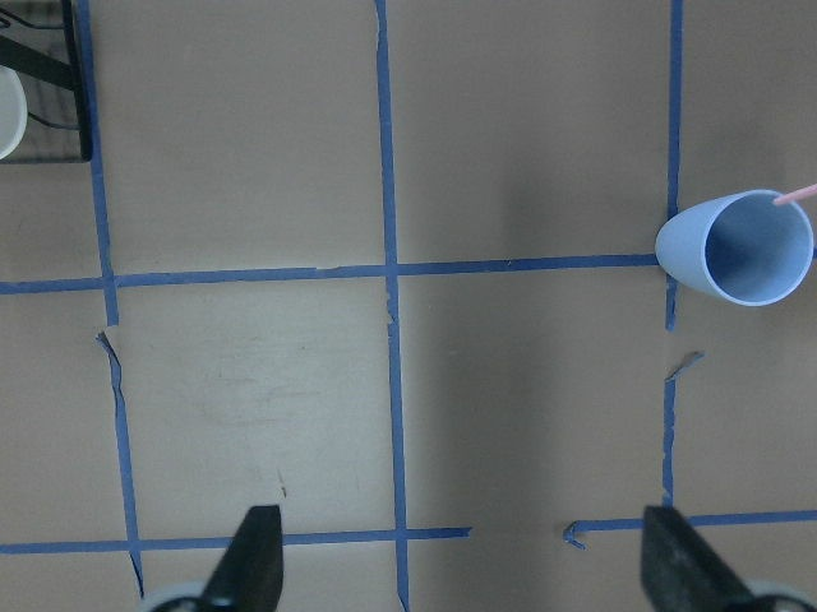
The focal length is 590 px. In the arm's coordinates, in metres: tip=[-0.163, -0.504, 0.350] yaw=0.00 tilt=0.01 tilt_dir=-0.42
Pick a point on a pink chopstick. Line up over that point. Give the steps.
Pink chopstick: at (781, 200)
Spot straight below the gripper: (423, 330)
Offset right in the picture ≈ 0.243 m
Offset up in the picture ≈ 0.101 m
Picture right, in the arm's axes = (cos(yaw), sin(yaw)) = (cos(0.00), sin(0.00)) = (1.000, 0.000)
Picture up, in the arm's axes = (-sin(yaw), cos(yaw)) = (0.000, 1.000)
Move = offset right × picture right + offset up × picture up = 0.243 × (1.000, 0.000) + 0.101 × (0.000, 1.000) = (0.243, 0.101) m
Goal = tip + move = (-0.163, -0.504) + (0.243, 0.101) = (0.080, -0.403) m
Length of the move = √(0.243² + 0.101²) = 0.263 m
Already lined up (within 0.02 m)? 0.263 ≥ 0.02, so no
